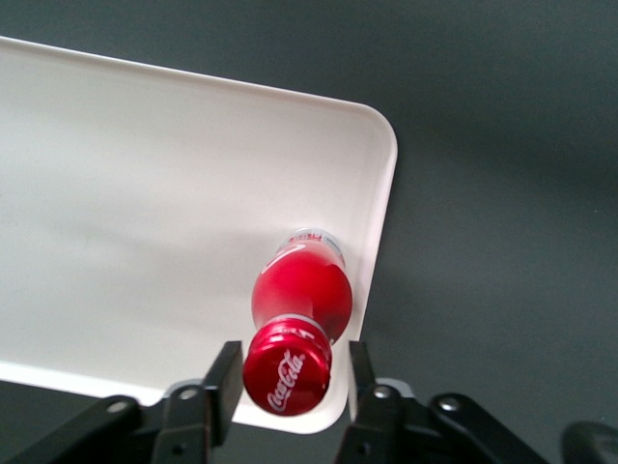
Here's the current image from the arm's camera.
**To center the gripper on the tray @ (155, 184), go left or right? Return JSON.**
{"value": "left"}

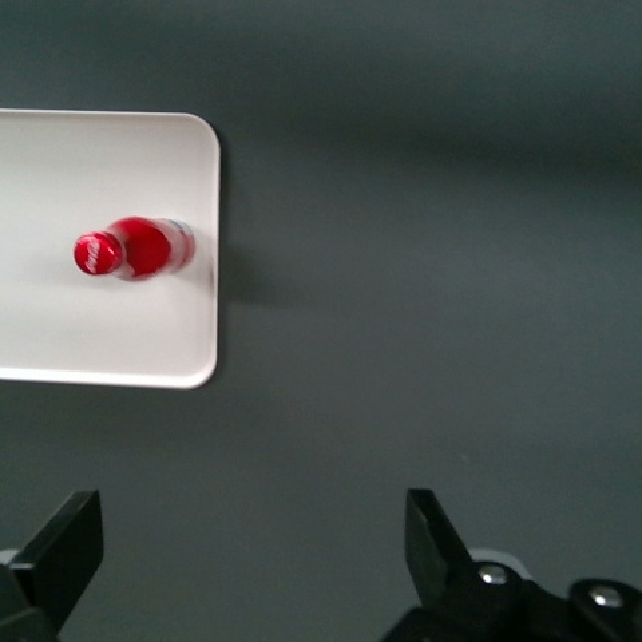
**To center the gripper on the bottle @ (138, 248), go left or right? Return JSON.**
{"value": "left"}

